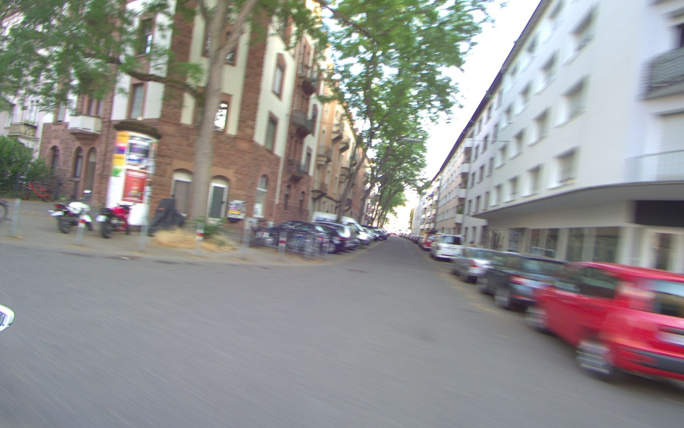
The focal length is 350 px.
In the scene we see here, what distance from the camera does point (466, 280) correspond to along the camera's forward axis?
14049mm

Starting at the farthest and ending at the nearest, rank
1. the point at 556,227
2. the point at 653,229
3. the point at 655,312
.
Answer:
the point at 556,227 > the point at 653,229 > the point at 655,312

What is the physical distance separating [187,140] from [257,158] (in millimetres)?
4130

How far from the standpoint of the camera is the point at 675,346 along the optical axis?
165 inches

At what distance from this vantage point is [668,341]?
13.8 ft

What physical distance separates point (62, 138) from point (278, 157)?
15.1 metres

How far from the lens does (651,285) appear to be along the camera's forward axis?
14.7ft

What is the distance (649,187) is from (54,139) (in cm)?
3318

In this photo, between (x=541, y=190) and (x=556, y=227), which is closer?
(x=556, y=227)

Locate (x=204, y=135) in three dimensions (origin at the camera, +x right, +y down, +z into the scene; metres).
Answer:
(-5.05, -3.09, 12.80)

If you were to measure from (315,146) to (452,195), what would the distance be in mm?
26430

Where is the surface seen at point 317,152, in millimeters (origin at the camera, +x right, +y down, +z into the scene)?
(-2656, -6961, 35657)

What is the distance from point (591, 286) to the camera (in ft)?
18.2

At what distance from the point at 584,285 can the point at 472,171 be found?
34.2 metres

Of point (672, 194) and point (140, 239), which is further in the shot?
point (140, 239)

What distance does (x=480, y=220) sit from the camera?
30.5 metres

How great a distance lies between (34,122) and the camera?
27484 millimetres

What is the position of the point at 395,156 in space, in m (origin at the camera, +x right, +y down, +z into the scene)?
(6.58, -8.13, 44.34)

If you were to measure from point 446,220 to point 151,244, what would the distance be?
4740cm

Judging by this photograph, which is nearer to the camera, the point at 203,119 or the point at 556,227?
the point at 203,119

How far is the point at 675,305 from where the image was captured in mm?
5179

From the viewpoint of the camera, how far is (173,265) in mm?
8761

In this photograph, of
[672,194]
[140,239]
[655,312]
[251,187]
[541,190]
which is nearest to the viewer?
[655,312]
